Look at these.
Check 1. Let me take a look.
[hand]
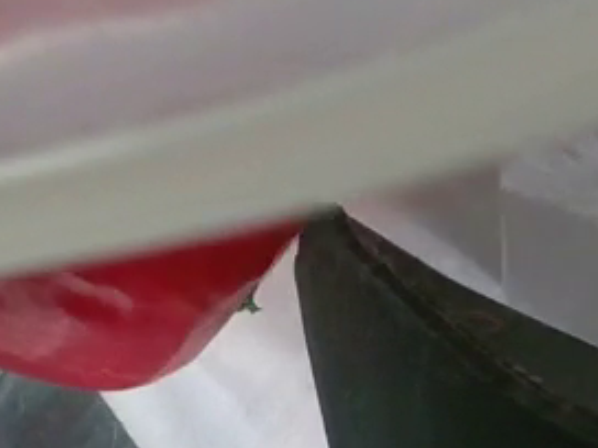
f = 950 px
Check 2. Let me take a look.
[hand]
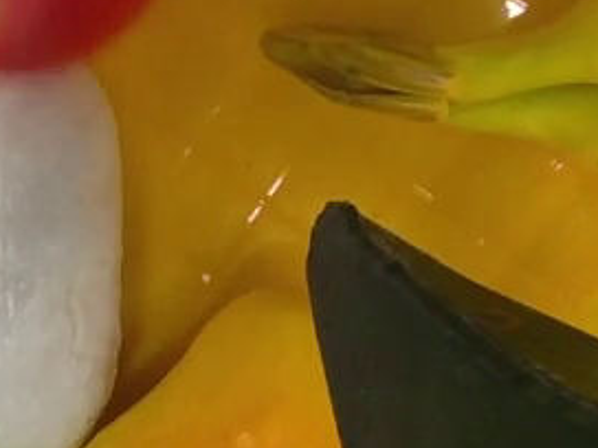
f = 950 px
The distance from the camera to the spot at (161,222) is 10.8 inches.
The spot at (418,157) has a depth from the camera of 10.3 inches.
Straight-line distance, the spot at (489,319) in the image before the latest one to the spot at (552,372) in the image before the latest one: 0.6 inches.
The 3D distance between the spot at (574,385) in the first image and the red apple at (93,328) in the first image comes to 2.5 inches.
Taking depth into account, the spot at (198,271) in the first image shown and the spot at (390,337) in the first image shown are 1.2 inches apart.
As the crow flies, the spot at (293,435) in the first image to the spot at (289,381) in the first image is 0.5 inches.
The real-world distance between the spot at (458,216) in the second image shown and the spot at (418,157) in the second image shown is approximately 0.7 inches.
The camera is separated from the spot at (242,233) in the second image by 10.7 inches.
